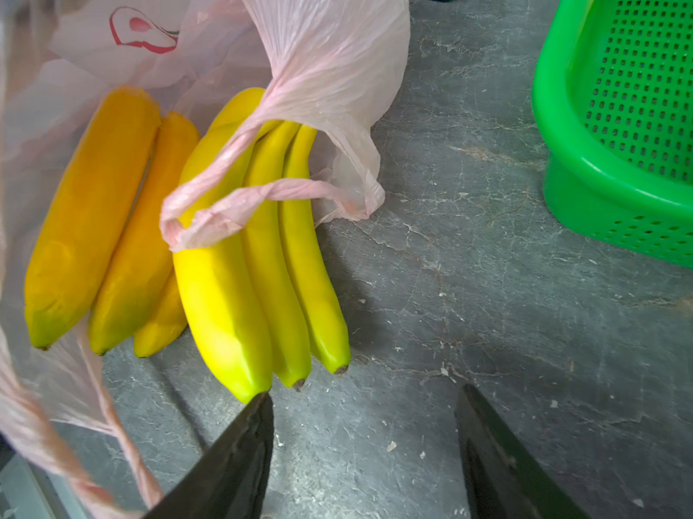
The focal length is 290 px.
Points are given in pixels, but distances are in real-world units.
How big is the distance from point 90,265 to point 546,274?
11.59 inches

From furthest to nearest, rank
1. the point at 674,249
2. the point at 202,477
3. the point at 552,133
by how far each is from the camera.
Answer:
1. the point at 674,249
2. the point at 552,133
3. the point at 202,477

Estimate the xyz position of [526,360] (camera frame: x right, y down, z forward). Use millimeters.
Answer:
(116, 60, 183)

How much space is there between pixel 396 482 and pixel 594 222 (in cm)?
19.1

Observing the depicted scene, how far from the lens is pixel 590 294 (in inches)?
7.32

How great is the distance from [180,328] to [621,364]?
0.993ft

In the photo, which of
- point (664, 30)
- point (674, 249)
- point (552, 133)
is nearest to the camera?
point (552, 133)

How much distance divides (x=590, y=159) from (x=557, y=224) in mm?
101

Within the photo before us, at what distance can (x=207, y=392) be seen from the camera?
0.745ft

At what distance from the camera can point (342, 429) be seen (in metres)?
0.196

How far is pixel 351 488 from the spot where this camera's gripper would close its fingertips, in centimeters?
12.1

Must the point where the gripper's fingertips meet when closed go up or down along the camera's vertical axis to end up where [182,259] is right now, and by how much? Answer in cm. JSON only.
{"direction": "up", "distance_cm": 4.8}

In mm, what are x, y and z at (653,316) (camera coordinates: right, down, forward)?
(193, 34, 174)

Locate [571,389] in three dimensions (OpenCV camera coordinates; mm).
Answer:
(137, 74, 172)

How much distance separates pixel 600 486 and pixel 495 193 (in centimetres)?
18.0

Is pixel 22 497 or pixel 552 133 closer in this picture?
pixel 552 133

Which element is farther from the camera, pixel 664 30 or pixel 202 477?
pixel 664 30

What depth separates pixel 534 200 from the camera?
21.5 cm

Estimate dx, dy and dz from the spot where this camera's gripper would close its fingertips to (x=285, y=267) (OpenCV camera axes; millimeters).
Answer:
(-44, -44, 93)

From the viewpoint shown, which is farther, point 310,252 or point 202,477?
point 310,252

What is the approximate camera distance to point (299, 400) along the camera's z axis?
0.209 meters

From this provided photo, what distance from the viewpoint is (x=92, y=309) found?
0.638 feet

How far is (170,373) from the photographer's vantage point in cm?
24.0

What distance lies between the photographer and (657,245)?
0.160 meters

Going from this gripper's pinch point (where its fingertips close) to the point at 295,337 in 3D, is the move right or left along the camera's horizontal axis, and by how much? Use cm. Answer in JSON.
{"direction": "left", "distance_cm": 3.4}

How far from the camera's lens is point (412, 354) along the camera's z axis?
0.657 feet

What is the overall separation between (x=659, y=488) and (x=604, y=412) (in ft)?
0.122
